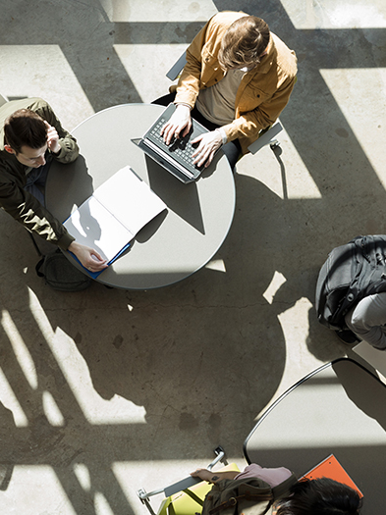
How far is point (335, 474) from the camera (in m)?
2.40
